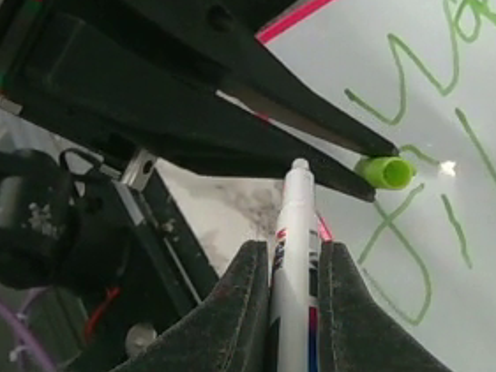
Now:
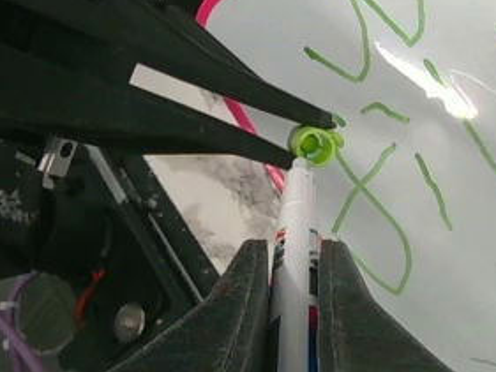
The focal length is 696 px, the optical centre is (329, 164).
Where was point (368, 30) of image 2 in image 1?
[405, 78]
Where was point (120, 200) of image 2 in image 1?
[138, 221]
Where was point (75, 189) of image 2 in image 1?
[93, 208]
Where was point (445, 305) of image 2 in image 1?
[460, 338]
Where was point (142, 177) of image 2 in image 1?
[160, 201]
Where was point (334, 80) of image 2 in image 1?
[372, 121]
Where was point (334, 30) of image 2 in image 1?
[374, 76]
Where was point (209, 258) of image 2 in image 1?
hidden
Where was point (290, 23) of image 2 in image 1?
[333, 66]
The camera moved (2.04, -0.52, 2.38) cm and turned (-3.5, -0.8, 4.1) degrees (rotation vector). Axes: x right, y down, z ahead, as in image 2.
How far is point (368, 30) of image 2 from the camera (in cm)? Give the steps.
Match in image 1: (405, 78)
Lens distortion: small
With the camera's turn undone = (405, 78) rotated by (3.5, 0.8, -4.1) degrees = (408, 29)
Parallax in x = 408 - 368 = 40 px
Pixels from centre = 408 - 329 = 79 px
Depth = (focal length * move right - pixels from centre * move ahead) / parallax = (696 * 2.04 - 79 * 2.38) / 40 = (1419.84 - 188.02) / 40 = 1231.82 / 40 = 30.8 cm
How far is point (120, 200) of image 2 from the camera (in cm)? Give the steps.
Match in image 1: (138, 221)
Lens distortion: small
With the camera's turn undone = (138, 221) rotated by (3.5, 0.8, -4.1) degrees = (152, 191)
Parallax in x = 152 - 120 = 32 px
Pixels from centre = 152 - 329 = -177 px
Depth = (focal length * move right - pixels from centre * move ahead) / parallax = (696 * 2.04 - (-177) * 2.38) / 32 = (1419.84 - (-421.26)) / 32 = 1841.1 / 32 = 57.5 cm
